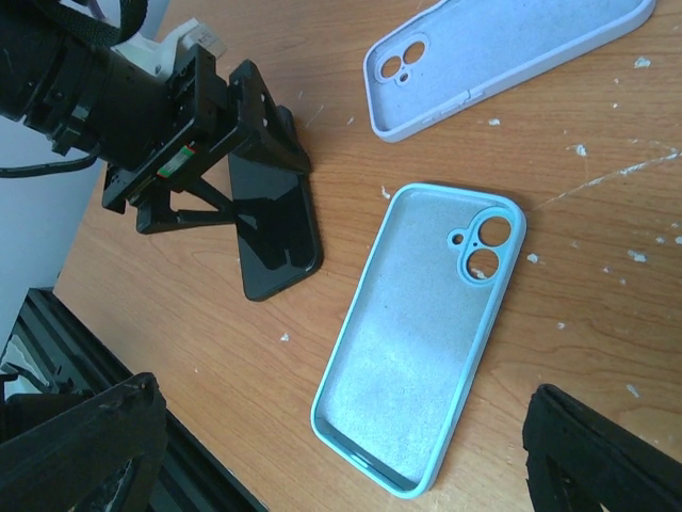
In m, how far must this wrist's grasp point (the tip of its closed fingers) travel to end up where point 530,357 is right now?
0.124

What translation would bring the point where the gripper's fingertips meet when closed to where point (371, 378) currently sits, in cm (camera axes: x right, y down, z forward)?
(1.5, 3.5, 13.1)

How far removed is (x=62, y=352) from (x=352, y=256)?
396 mm

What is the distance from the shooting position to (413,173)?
249 mm

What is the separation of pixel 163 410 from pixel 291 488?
6.94 inches

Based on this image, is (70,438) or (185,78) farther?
(185,78)

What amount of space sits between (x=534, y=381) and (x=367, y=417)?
87 millimetres

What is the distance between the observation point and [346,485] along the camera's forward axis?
22.2 cm

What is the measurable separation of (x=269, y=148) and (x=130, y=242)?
27.3cm

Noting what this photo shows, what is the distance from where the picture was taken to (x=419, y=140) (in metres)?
0.253

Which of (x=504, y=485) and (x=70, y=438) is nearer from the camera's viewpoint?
(x=70, y=438)

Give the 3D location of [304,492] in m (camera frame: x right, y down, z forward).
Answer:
(-0.021, 0.136, 0.236)

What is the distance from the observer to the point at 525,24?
8.82 inches

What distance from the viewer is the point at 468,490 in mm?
186

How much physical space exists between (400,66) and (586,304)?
18.6 cm

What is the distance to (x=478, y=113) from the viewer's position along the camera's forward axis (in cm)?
23.4

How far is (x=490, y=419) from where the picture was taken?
18.9 cm

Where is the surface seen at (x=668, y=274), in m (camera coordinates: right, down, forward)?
(0.130, 0.008, 0.164)

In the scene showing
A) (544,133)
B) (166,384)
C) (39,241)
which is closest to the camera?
(544,133)

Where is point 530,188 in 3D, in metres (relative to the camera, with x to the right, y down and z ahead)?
(0.094, -0.032, 0.205)

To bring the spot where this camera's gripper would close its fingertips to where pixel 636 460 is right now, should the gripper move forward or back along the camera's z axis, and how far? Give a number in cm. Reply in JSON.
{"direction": "back", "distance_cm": 3.5}

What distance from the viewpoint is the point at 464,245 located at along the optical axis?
0.214m

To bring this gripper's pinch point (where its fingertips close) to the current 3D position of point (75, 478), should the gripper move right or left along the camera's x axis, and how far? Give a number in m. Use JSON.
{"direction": "left", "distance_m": 0.044}

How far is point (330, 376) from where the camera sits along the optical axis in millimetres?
237

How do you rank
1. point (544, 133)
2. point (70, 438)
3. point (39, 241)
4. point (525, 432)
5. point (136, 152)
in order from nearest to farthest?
point (70, 438) → point (525, 432) → point (544, 133) → point (136, 152) → point (39, 241)

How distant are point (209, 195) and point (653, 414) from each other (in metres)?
0.293

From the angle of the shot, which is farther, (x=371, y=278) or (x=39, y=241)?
(x=39, y=241)
